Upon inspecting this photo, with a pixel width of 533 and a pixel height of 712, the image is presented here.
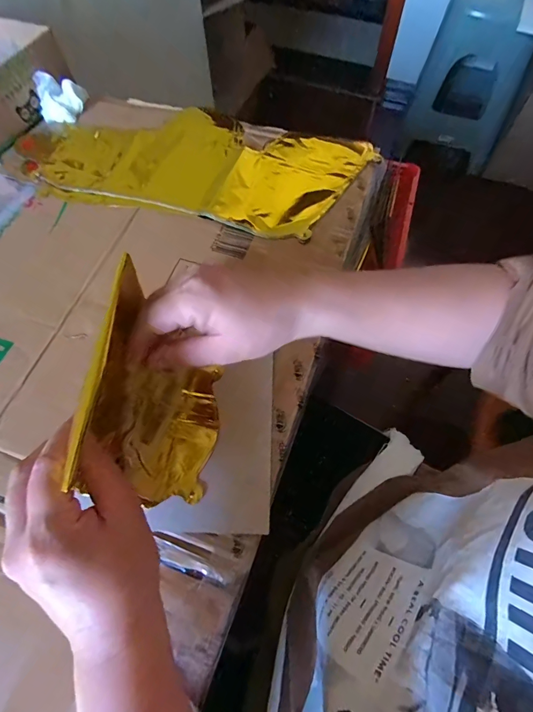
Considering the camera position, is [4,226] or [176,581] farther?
[4,226]

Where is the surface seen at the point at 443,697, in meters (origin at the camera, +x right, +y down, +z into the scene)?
(0.083, 0.159, 0.176)

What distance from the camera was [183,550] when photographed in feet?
0.94

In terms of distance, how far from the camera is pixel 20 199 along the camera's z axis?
46.0 cm

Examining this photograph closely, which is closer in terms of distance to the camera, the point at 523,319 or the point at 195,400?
the point at 523,319

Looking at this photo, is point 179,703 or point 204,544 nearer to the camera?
point 179,703

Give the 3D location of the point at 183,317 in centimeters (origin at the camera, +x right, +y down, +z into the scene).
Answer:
(-5.2, -2.4, 23.7)

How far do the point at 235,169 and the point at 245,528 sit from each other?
405 millimetres

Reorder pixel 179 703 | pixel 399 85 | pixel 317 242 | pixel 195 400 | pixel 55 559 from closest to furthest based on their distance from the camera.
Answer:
1. pixel 55 559
2. pixel 179 703
3. pixel 195 400
4. pixel 317 242
5. pixel 399 85

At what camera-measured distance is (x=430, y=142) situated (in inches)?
65.31

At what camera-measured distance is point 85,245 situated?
40.8 cm

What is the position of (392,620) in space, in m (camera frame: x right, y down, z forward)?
(0.090, 0.188, 0.268)

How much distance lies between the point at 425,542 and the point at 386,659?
3.49 inches

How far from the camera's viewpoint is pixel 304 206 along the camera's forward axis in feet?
1.44

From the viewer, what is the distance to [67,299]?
38.2cm

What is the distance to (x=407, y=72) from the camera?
169.9cm

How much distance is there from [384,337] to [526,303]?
0.10 metres

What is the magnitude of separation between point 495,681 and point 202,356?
0.736 feet

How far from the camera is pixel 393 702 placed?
0.21 meters

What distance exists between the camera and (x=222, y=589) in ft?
0.91

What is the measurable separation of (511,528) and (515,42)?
1.58 meters

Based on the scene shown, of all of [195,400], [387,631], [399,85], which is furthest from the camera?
[399,85]

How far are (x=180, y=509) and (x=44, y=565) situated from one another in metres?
0.13
